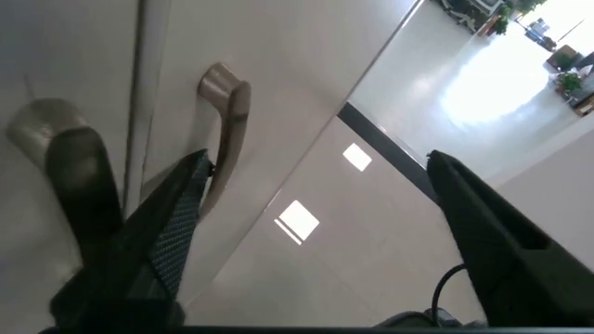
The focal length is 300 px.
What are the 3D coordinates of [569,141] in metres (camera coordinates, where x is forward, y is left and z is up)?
(1.153, -1.045, 0.117)

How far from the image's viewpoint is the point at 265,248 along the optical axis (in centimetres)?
96.5

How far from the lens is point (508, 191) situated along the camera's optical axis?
4.272 ft

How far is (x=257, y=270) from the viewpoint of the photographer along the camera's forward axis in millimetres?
909

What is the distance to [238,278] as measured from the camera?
870mm

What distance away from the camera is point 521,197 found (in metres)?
1.282

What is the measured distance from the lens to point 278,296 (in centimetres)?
87.7

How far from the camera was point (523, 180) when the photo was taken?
1.265 m

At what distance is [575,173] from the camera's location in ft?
3.791

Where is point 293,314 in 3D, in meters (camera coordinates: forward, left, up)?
(0.860, 0.010, -0.405)

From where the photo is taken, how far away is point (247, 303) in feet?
2.730
